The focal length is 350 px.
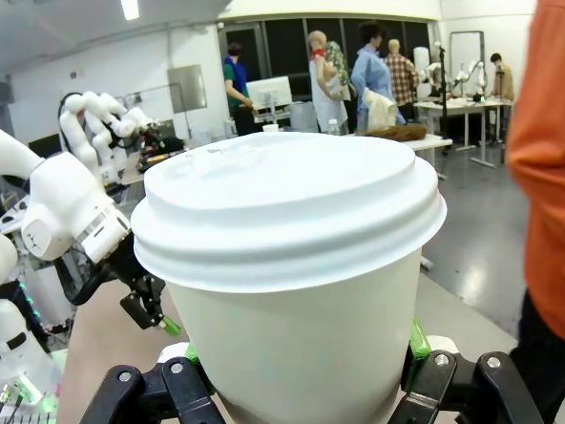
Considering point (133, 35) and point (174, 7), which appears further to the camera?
point (133, 35)

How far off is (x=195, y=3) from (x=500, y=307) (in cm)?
511.5

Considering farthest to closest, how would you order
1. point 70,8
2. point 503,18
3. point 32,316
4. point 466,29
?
1. point 466,29
2. point 503,18
3. point 70,8
4. point 32,316

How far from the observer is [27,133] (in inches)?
196.72

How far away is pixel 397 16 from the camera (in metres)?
6.308

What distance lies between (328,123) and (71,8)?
3122 mm

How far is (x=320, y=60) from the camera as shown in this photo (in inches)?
118.48

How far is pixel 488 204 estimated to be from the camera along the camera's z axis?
307.7cm

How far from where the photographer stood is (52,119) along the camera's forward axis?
16.885ft

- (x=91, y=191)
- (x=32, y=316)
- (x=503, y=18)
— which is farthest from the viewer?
(x=503, y=18)

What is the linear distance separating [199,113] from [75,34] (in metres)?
2.711

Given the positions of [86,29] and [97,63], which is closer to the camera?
[86,29]

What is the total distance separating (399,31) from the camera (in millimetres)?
6377

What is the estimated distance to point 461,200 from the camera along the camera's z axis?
329.4 cm

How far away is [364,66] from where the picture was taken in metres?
2.700

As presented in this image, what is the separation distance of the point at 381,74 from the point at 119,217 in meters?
2.747

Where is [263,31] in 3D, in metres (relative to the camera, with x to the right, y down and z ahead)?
(-0.355, -3.384, 5.949)

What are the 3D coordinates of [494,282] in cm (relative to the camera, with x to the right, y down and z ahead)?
(143.4, 46.5, 201.4)

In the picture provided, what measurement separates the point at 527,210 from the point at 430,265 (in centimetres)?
152.8

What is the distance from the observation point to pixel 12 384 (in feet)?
1.899

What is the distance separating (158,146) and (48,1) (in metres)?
2.096

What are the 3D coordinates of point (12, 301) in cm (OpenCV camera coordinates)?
(-154.5, 49.6, 151.4)

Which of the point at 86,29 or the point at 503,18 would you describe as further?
the point at 503,18
